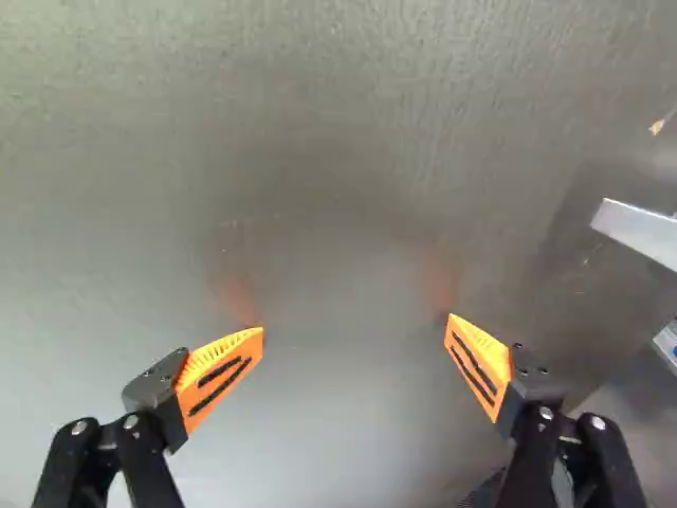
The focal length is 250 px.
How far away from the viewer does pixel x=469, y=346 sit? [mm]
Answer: approximately 147mm
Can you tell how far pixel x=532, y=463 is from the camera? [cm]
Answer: approximately 8.4cm
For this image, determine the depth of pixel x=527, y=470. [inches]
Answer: approximately 3.2in
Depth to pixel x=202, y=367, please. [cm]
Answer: approximately 12.8cm
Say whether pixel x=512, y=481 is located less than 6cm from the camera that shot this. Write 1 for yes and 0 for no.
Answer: 0
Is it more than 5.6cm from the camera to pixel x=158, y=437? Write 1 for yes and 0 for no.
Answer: 1
